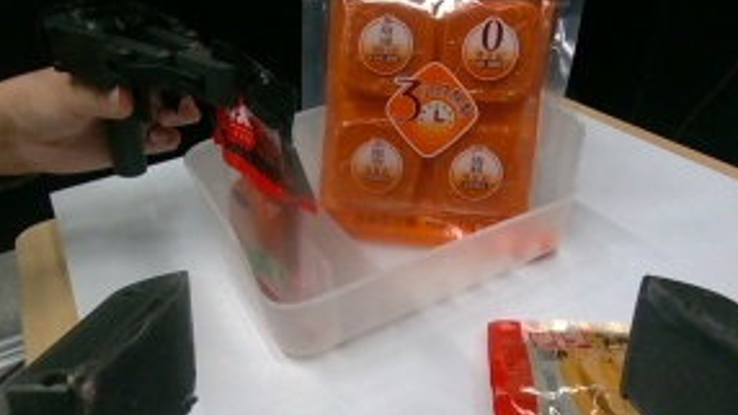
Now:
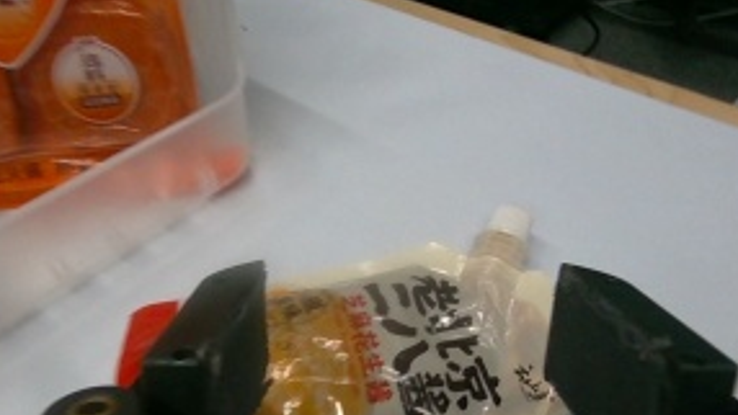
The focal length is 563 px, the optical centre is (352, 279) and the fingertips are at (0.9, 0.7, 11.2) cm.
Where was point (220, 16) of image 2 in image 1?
[569, 145]
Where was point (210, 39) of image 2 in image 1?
[554, 158]
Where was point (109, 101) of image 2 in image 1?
[479, 187]
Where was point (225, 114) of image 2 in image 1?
[558, 211]
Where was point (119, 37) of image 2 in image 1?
[499, 148]
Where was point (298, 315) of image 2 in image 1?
[613, 345]
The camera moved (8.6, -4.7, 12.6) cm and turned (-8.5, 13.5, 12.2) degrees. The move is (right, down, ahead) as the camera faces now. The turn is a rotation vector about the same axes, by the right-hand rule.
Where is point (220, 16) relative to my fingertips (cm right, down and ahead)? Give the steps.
In image 1: (569, 145)
Lens distortion: small
Corrected for the turn = (569, 145) rotated by (8.5, -13.5, -12.2) degrees = (394, 34)
Disparity in x = 394 − 220 = 174 px
Pixels from centre = 394 − 352 = 42 px
Depth = (focal length × move right − pixels from centre × move ahead) ÷ disparity = (563 × 8.6 − 42 × 12.6) ÷ 174 = (4841.8 − 529.2) ÷ 174 = 4312.6 ÷ 174 = 24.8 cm
Right of the camera = (x − centre x) × depth ÷ focal length = (220 − 352) × 24.8 ÷ 563 = -5.8 cm
Down from the camera = (y − centre y) × depth ÷ focal length = (16 − 279) × 24.8 ÷ 563 = -11.6 cm
Offset = (right, down, depth) − fingertips = (-5.8, -11.6, 24.8) − (0.9, 0.7, 11.2) = (-6.7, -12.3, 13.6) cm
Between the fingers? no
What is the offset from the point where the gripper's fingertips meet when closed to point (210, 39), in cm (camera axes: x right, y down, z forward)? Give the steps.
In image 1: (554, 158)
Lens distortion: small
Corrected for the turn = (554, 158) rotated by (8.5, -13.5, -12.2) degrees = (382, 49)
Disparity in x = 382 − 210 = 172 px
Pixels from centre = 382 − 352 = 30 px
Depth = (focal length × move right − pixels from centre × move ahead) ÷ disparity = (563 × 8.6 − 30 × 12.6) ÷ 172 = (4841.8 − 378) ÷ 172 = 4463.8 ÷ 172 = 26.0 cm
Right of the camera = (x − centre x) × depth ÷ focal length = (210 − 352) × 26.0 ÷ 563 = -6.6 cm
Down from the camera = (y − centre y) × depth ÷ focal length = (39 − 279) × 26.0 ÷ 563 = -11.1 cm
Offset = (right, down, depth) − fingertips = (-6.6, -11.1, 26.0) − (0.9, 0.7, 11.2) = (-7.5, -11.8, 14.8) cm
Between the fingers? no
